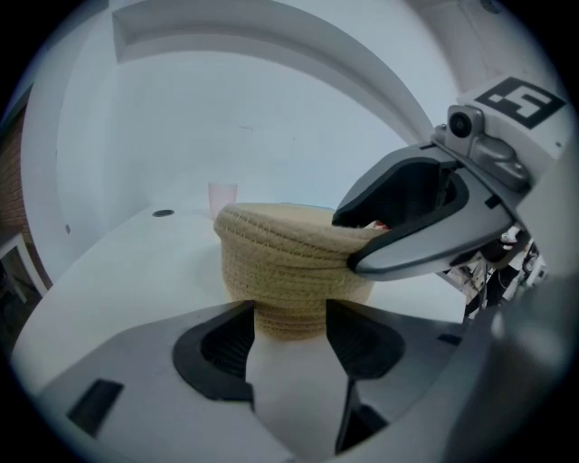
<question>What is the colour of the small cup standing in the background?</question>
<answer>Translucent pale pink</answer>
<question>As seen in the photo, which lies farther from the camera: the point at (271, 201) or the point at (261, 310)? Answer in JSON.</question>
<answer>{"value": "point at (271, 201)"}</answer>
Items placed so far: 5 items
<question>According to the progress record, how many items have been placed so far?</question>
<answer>The record states that 5 items have been placed so far.</answer>
<question>Would the spot at (280, 289) be farther from the viewpoint than the point at (166, 219)? Answer in JSON.</question>
<answer>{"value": false}</answer>
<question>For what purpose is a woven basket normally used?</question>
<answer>A woven basket is normally used for holding or storing items.</answer>
<question>please estimate depth for the point at (222, 301)
(Unit: millimeters) Roughly is fine. Answer in JSON.</question>
<answer>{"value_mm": 132}</answer>
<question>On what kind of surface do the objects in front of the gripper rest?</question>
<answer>They rest on a smooth white tabletop.</answer>
